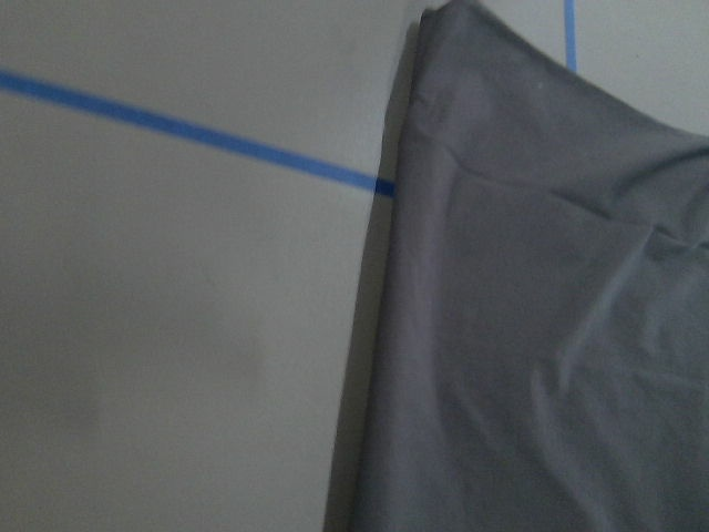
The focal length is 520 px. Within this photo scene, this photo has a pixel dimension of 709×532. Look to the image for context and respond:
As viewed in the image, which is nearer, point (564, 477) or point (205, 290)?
point (205, 290)

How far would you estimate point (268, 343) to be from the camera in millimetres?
256

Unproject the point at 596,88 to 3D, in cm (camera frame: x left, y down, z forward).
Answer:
(-18.7, -14.0, 39.9)

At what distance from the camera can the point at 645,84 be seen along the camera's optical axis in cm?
42.4

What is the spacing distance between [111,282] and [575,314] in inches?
10.77

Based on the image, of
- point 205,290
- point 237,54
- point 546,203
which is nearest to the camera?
point 205,290

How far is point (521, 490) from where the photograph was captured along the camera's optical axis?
0.288 metres

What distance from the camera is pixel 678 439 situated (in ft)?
1.124

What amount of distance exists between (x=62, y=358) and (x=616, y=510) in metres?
0.316

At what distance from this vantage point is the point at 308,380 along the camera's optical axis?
0.257m

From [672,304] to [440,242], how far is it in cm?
19.4

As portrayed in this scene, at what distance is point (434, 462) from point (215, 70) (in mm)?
242

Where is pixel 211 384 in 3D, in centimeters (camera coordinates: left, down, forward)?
(6.7, 5.4, 24.1)

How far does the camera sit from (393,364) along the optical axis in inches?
10.78

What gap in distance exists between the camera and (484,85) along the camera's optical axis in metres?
0.353

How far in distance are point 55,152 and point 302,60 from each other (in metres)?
0.144

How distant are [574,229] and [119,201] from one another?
283 mm

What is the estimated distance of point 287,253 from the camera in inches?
10.66

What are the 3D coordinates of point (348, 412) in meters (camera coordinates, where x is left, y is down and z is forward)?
(0.003, 0.072, 0.259)

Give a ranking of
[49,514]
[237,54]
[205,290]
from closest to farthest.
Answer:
[49,514], [205,290], [237,54]

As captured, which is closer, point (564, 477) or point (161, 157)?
point (161, 157)

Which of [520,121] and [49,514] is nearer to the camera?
[49,514]

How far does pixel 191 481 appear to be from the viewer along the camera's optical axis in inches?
8.96
